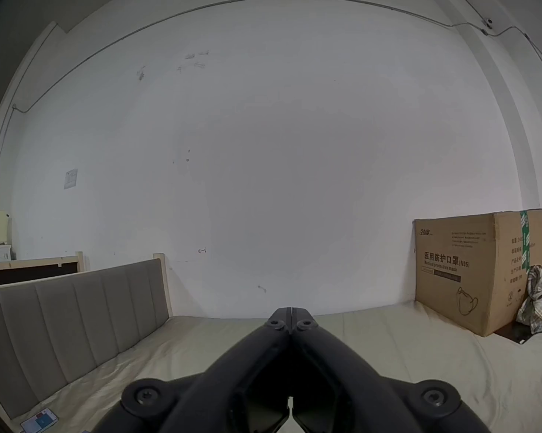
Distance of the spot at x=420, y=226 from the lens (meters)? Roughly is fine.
0.99

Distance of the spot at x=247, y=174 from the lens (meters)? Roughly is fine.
1.16

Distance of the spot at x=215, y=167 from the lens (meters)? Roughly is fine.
1.18

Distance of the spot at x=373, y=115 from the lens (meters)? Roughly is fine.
1.11

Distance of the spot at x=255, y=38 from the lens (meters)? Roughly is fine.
1.24

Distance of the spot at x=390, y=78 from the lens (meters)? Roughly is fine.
1.11

